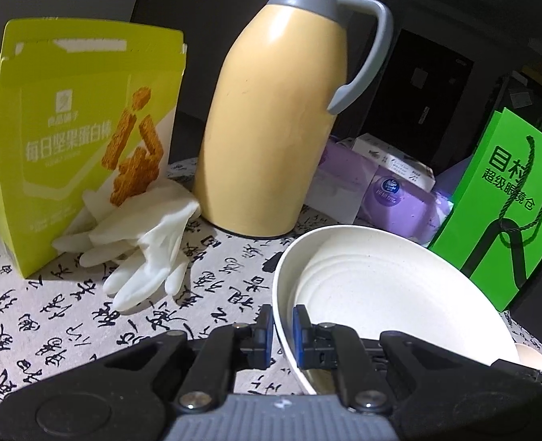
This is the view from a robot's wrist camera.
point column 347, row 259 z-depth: 9 inches
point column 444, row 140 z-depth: 145 inches
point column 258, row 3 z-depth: 92 inches
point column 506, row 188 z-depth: 13 inches
